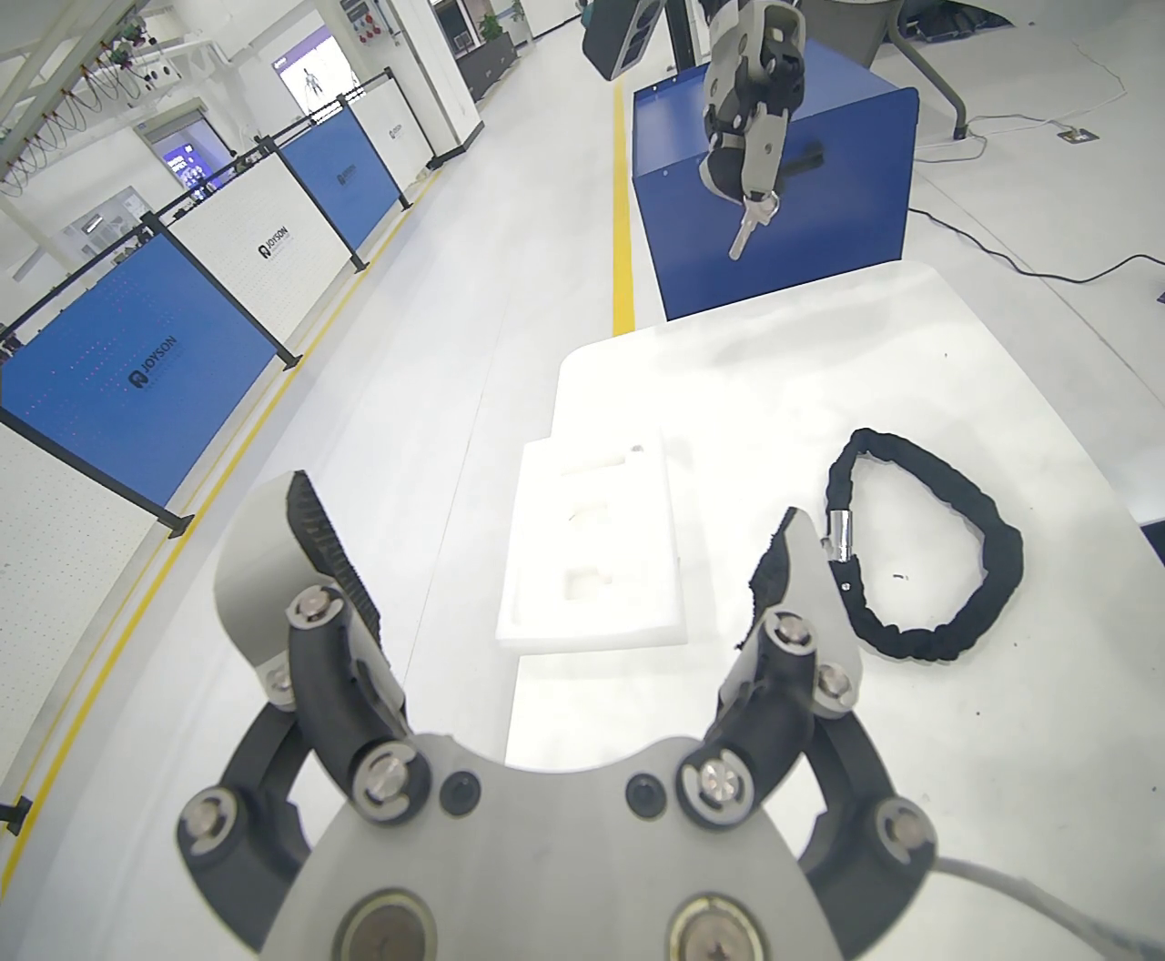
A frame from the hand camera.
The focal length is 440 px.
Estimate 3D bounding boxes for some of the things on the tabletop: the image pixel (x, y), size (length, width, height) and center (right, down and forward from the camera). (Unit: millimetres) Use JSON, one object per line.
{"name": "white foam tray", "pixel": [592, 564], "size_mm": [293, 196, 42], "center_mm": [11, 60, 533]}

